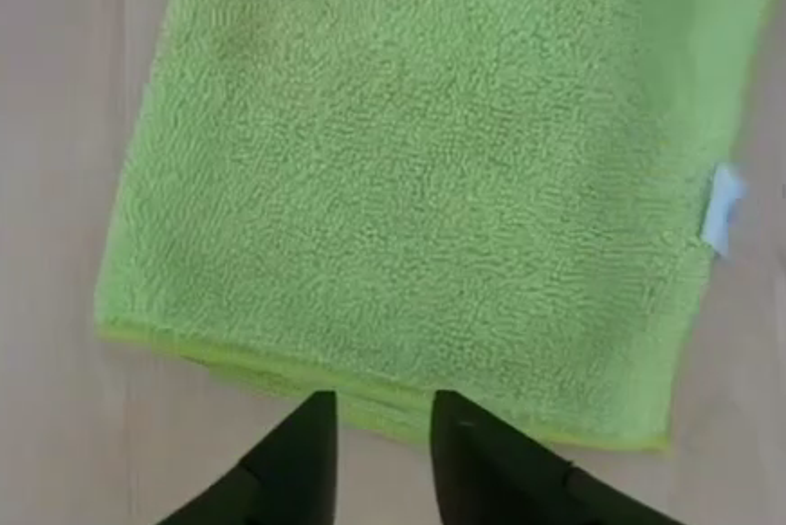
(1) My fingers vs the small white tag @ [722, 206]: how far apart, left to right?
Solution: Just about 9.5 cm right.
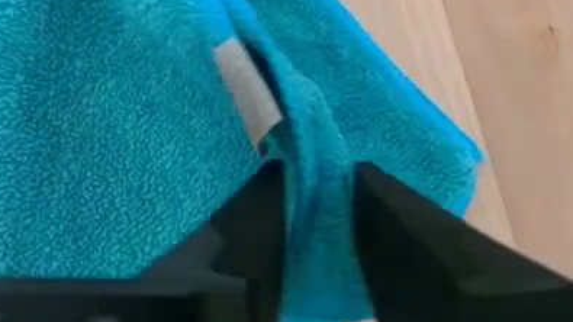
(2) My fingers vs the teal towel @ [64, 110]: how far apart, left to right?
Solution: Just about 6.9 cm left.
